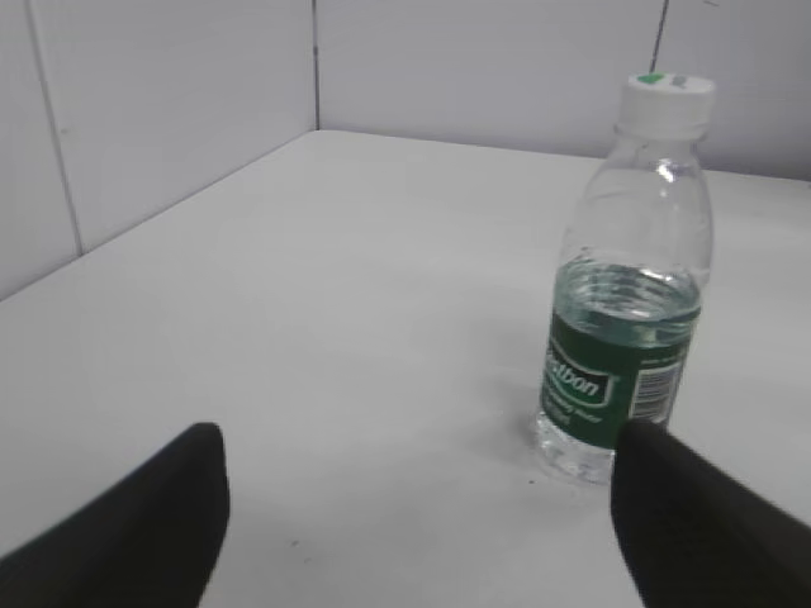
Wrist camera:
how much to move the arm left or right and up or down so it lines up with the white cap at 665,107
(in metres) Return JSON. Use signs: + is left and down.
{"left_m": -0.089, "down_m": -0.054}
Looking at the image, how far left or right of the fingertips is the bottle at 631,278? (in metres) Return JSON. Use signs: + is left.
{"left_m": -0.086}
After going 0.06 metres forward, am I still short of the white cap at 665,107? Return JSON.
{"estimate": true}
Teleop check — nudging the hand 0.2 metres forward, would it still be short of the bottle at 631,278? Return JSON.
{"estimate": false}
